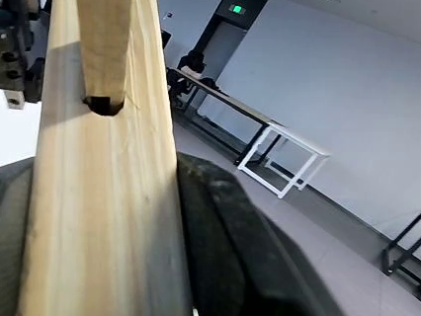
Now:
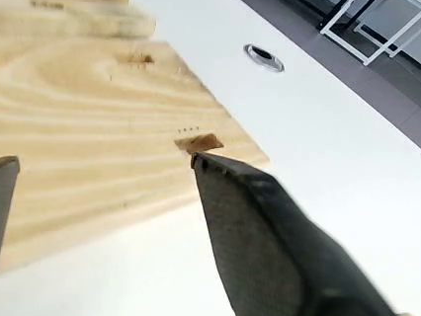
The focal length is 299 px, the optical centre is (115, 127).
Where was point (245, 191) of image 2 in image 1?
on the gripper
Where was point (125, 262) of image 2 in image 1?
out of view
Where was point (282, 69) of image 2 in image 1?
hidden
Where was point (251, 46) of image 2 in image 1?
hidden
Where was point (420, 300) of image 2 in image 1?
out of view
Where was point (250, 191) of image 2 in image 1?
on the gripper
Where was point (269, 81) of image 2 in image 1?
hidden
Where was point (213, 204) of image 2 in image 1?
on the gripper
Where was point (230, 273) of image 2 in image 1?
on the gripper
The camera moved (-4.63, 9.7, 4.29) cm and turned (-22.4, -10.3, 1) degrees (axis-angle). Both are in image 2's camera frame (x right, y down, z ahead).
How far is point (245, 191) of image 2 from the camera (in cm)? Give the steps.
In image 1: it moves with the camera, so can't triangulate
Depth by eye ≈ 6.9 cm
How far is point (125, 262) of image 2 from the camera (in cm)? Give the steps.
In image 1: out of view, so can't triangulate
Depth by eye ≈ 15.3 cm
